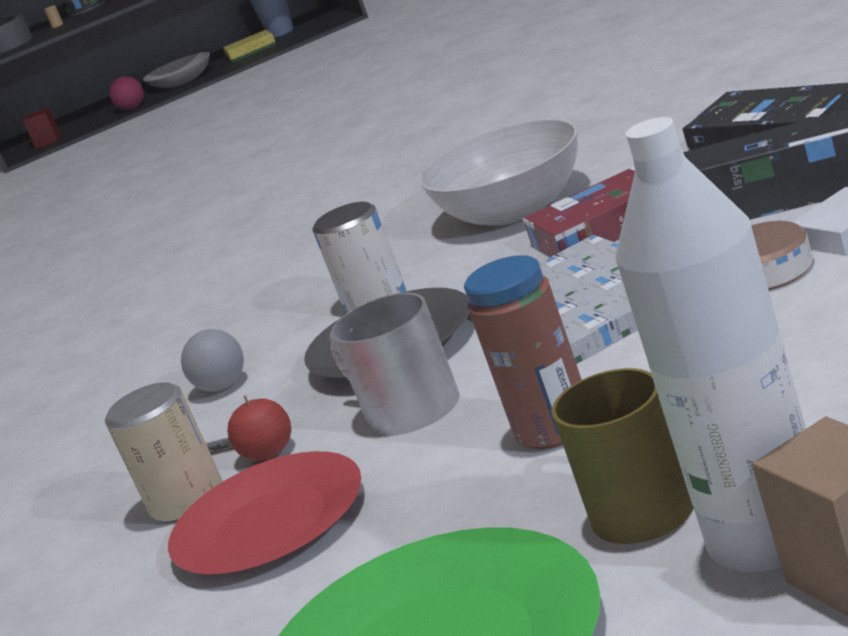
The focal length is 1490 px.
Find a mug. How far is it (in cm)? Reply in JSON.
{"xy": [622, 456], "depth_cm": 105.8}
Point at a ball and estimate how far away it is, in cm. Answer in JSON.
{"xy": [212, 359], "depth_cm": 155.9}
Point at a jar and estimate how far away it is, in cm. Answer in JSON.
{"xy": [522, 344], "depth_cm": 120.8}
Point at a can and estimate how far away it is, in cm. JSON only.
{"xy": [162, 449], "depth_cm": 133.0}
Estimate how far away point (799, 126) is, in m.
1.53
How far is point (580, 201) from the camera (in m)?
1.64
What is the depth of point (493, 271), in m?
1.23
